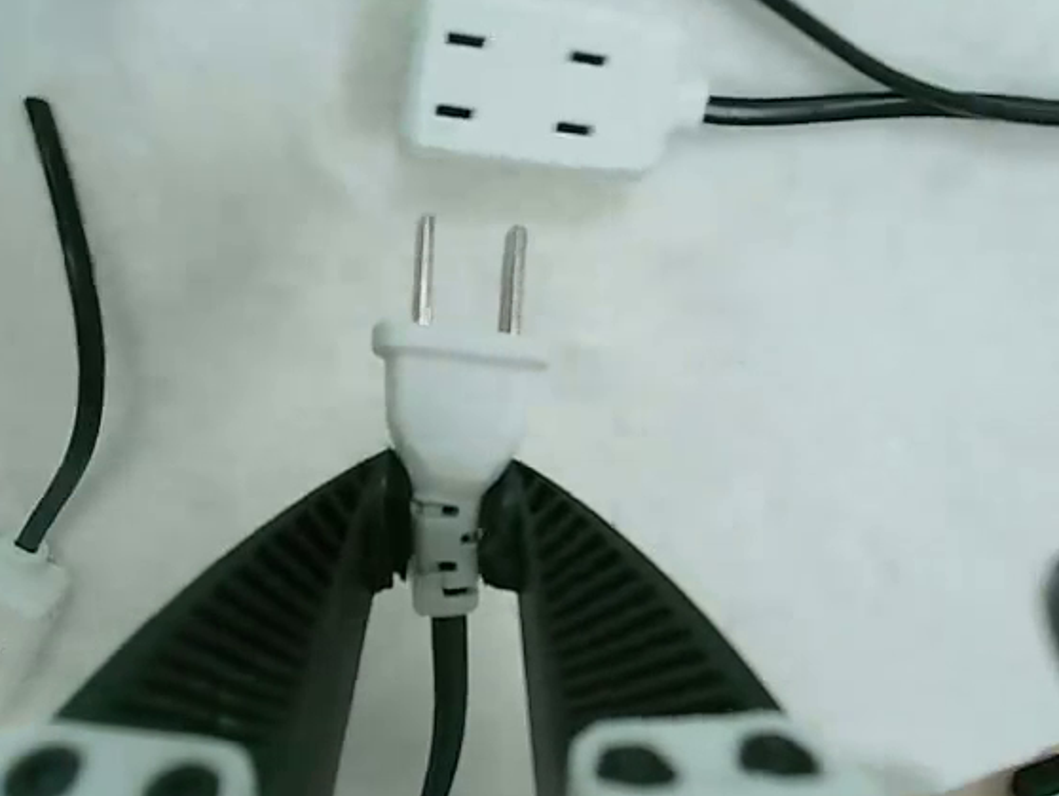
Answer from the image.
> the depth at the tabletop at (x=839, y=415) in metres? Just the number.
0.197
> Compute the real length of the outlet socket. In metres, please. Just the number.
0.055
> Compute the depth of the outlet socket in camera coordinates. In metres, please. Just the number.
0.150
